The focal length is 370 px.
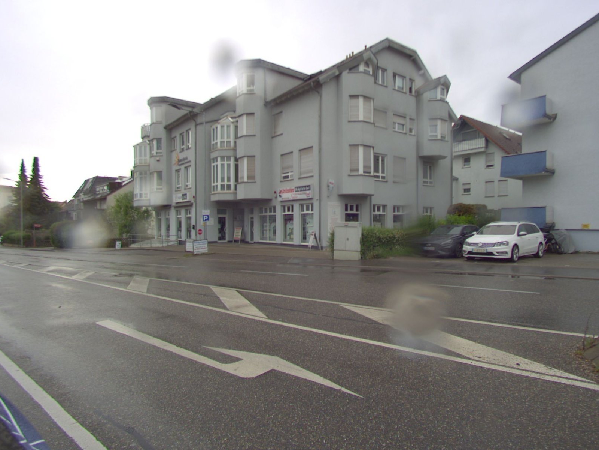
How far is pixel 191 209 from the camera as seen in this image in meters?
28.6

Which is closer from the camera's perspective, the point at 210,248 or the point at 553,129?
the point at 553,129

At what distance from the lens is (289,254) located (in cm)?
2026

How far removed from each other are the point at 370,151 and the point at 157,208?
21888 millimetres

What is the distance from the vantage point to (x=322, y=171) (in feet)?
69.5

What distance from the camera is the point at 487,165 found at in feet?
122

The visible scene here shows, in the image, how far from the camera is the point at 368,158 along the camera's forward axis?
71.6 feet

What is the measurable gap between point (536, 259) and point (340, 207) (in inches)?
403

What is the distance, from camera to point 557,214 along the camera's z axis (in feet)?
60.8

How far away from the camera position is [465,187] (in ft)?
128

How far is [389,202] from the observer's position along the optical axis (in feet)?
81.0

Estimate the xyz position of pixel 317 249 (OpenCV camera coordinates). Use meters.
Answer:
(1.04, 1.33, 21.35)

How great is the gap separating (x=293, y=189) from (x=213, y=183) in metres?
7.41

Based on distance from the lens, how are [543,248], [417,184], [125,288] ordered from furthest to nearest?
1. [417,184]
2. [543,248]
3. [125,288]

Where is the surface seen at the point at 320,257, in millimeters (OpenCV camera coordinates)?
(1014, 1538, 18311)

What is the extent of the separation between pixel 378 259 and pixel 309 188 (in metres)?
7.79

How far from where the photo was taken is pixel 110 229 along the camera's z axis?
47.1 m

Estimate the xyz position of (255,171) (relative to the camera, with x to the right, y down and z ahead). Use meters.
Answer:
(-2.90, -3.48, 24.82)

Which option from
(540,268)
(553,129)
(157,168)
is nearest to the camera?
(540,268)

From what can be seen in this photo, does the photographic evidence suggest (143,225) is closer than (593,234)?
No

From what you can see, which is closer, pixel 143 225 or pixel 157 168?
pixel 157 168

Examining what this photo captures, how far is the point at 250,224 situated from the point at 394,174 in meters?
11.0

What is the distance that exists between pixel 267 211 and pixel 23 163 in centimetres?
7670
